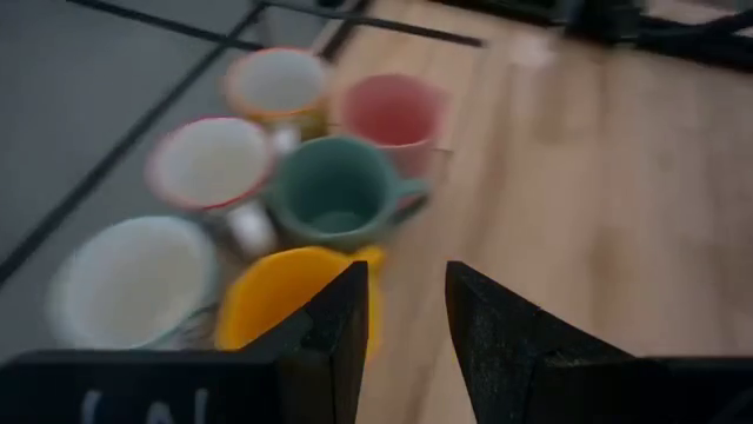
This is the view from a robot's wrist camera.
width of the yellow-rimmed mug @ column 275, row 80 in scene ... 3.2 in
measured distance the pink mug @ column 393, row 106 to the yellow-rimmed mug @ column 275, row 80 ... 4.1 in
the pink mug @ column 393, row 106 camera depth ... 13.4 in
depth of the yellow-rimmed mug @ column 275, row 80 ... 12.7 in
